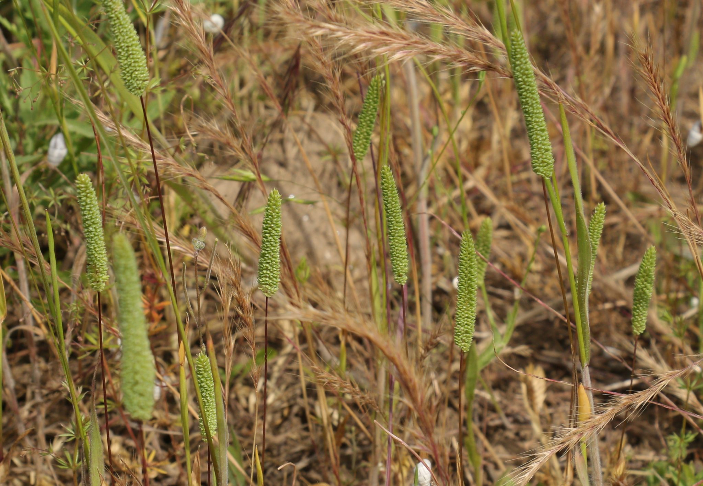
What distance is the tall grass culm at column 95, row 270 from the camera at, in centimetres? About 27.5 centimetres from the camera.
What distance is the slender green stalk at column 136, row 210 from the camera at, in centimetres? About 26.0 centimetres from the camera.
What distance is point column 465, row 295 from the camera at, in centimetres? About 29.3 centimetres from the camera.
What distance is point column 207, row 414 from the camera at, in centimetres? About 28.5 centimetres from the camera.
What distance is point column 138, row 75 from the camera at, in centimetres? About 26.5 centimetres from the camera.
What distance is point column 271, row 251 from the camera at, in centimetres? About 27.7 centimetres from the camera.
